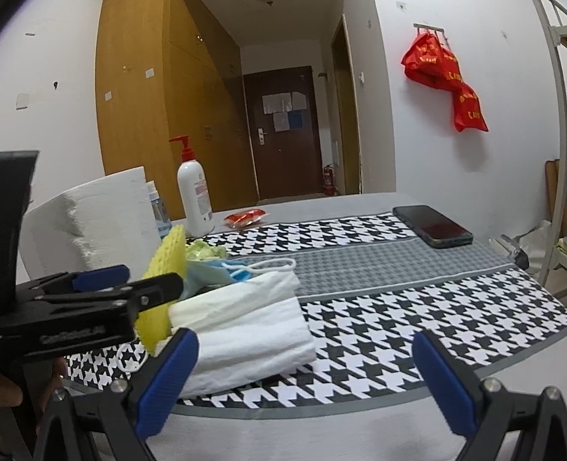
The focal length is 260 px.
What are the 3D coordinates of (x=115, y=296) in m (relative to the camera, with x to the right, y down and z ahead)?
(-0.091, 0.032, 0.113)

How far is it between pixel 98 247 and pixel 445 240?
430mm

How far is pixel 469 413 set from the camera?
0.046 meters

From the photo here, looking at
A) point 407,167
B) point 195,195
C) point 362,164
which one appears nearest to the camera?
point 195,195

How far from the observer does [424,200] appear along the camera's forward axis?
1300 mm

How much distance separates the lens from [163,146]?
1.386m

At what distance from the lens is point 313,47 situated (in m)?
3.172

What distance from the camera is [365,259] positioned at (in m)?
0.303

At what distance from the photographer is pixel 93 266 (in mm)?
225

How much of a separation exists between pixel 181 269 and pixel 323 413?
17.0 centimetres

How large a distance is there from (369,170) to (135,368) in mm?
1900

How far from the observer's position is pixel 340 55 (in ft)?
7.399

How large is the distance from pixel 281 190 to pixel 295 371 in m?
3.890

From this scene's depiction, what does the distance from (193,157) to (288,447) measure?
0.467 metres

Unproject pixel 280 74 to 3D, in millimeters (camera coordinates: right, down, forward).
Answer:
(-97, -2367, 3370)

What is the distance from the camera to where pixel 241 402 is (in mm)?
142

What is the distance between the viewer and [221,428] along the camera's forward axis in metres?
0.122

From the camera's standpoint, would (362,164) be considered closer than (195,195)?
No

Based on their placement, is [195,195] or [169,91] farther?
[169,91]

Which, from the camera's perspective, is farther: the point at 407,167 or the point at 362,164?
the point at 362,164

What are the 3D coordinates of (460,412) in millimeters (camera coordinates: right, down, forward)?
(56, 57, 51)

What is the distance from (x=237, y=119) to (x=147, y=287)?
336.2 centimetres

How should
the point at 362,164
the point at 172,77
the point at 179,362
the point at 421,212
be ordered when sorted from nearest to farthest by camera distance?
the point at 179,362 → the point at 421,212 → the point at 172,77 → the point at 362,164
